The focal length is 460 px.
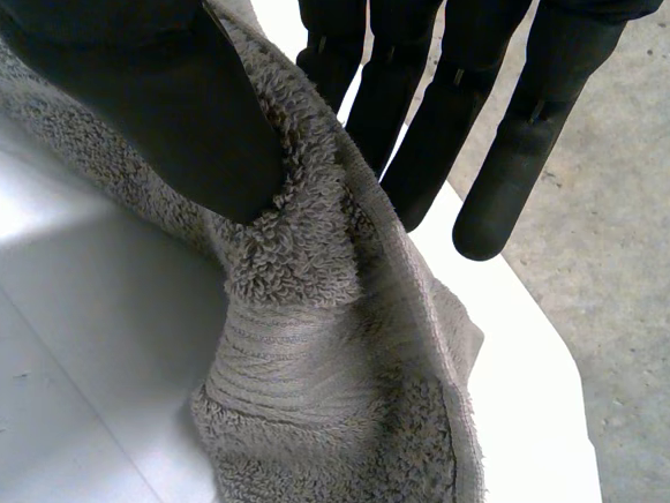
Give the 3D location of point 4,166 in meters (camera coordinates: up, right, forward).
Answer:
(0.030, -0.118, 0.162)

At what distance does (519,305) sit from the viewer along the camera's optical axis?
0.552m

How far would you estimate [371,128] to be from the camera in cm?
14.4

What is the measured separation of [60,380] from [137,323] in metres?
0.033

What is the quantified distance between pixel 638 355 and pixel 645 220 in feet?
0.601

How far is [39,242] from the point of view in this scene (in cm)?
15.8

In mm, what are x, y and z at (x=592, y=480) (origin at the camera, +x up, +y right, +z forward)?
(-209, 235, 411)

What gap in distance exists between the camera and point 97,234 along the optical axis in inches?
6.88

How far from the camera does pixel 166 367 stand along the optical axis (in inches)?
6.63

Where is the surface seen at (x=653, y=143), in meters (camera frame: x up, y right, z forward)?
(0.124, 0.365, 0.510)

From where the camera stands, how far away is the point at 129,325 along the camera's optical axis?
6.56 inches

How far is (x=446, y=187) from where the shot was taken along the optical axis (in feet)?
1.964

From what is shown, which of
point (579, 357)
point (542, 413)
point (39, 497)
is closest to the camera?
point (39, 497)

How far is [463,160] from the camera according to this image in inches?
23.72

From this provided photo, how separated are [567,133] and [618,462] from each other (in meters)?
0.474

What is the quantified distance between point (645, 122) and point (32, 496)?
2.028ft

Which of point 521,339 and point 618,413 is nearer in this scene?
point 521,339

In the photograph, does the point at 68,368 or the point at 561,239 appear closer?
the point at 68,368

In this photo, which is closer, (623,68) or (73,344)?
(73,344)

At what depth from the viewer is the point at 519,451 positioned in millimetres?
336

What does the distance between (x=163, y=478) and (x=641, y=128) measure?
0.586 meters

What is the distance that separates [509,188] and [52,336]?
147mm

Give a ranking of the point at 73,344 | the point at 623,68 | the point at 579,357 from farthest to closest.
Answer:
the point at 579,357 > the point at 623,68 > the point at 73,344
